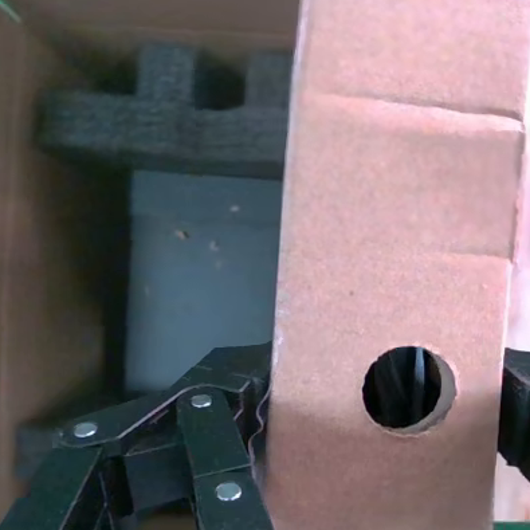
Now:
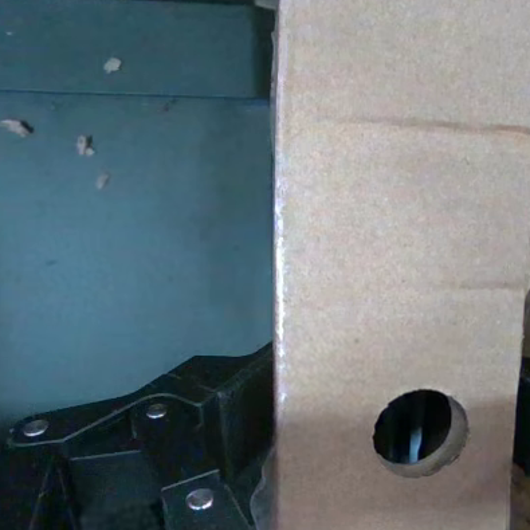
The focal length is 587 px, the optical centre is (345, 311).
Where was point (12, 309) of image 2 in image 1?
[162, 328]
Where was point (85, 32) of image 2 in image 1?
[223, 193]
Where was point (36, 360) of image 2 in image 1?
[170, 358]
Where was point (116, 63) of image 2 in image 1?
[236, 207]
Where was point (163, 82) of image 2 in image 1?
[258, 218]
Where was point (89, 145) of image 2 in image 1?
[216, 245]
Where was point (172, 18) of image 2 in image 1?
[266, 188]
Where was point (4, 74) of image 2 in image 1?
[182, 210]
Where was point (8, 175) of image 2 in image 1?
[173, 258]
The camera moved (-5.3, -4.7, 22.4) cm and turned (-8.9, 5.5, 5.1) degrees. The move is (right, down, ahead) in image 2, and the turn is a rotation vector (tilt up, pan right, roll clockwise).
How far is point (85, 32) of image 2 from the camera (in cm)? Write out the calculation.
Match in image 1: (223, 193)
Lens distortion: small
Corrected for the turn = (223, 193) rotated by (8.9, -5.5, -5.1) degrees = (141, 105)
Shift in y = 105 - 32 = 73 px
Pixels from centre = 105 - 311 = -206 px
Depth = (focal length · move down - pixels from centre · move ahead) / shift = (587 · (-4.7) - (-206) · 22.4) / 73 = (-2758.9 - (-4614.4)) / 73 = 1855.5 / 73 = 25.4 cm
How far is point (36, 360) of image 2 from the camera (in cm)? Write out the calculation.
Match in image 1: (170, 358)
Lens distortion: small
Corrected for the turn = (170, 358) rotated by (8.9, -5.5, -5.1) degrees = (108, 285)
Shift in y = 285 - 360 = -75 px
Pixels from centre = 285 - 311 = -26 px
Depth = (focal length · move down - pixels from centre · move ahead) / shift = (587 · (-4.7) - (-26) · 22.4) / (-75) = (-2758.9 - (-582.4)) / (-75) = -2176.5 / (-75) = 29.0 cm
